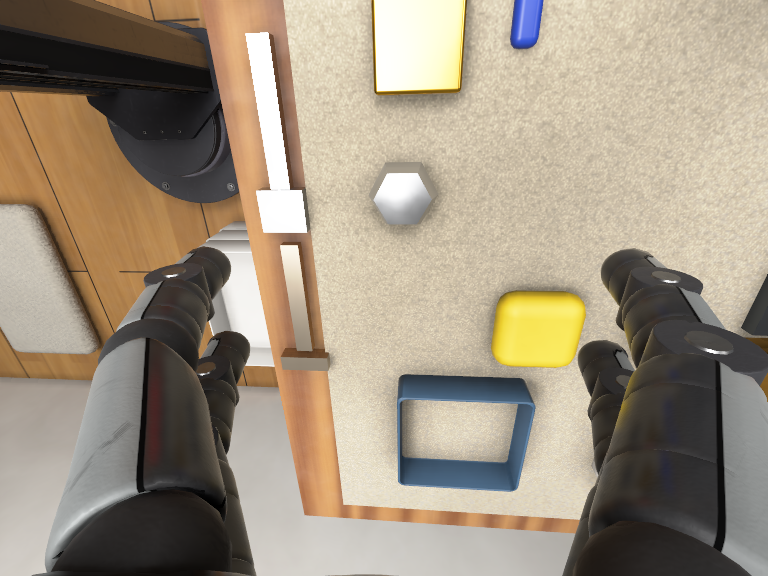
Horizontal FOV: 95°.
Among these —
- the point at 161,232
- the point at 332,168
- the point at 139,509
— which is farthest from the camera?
the point at 161,232

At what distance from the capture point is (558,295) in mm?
300

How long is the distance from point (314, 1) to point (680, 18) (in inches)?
9.25

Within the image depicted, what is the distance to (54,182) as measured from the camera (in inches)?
47.45

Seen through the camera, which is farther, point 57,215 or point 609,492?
point 57,215

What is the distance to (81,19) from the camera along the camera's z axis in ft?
1.778

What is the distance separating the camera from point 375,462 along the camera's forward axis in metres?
0.432

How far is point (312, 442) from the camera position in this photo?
0.434 meters

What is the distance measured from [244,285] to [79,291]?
2.734ft

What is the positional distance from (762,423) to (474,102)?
0.254 m

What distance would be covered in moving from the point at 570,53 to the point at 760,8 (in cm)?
11.1

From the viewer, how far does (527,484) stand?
0.428 m

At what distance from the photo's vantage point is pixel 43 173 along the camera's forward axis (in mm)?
1194

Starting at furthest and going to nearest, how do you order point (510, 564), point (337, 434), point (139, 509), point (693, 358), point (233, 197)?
point (233, 197) > point (510, 564) > point (337, 434) > point (693, 358) > point (139, 509)

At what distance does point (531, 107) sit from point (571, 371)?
0.246 metres

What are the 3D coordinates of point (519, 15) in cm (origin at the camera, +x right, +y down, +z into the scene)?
(8.6, -17.3, 22.5)

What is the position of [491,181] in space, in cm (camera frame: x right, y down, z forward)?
(8.4, -8.3, 27.7)

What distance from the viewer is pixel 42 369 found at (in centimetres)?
160.5

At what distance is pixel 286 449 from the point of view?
1253 mm

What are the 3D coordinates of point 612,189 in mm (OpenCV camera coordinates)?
(176, -76, 272)

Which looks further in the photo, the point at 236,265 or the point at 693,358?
the point at 236,265

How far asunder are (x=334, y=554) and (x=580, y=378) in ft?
3.035

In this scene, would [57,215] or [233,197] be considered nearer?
[233,197]
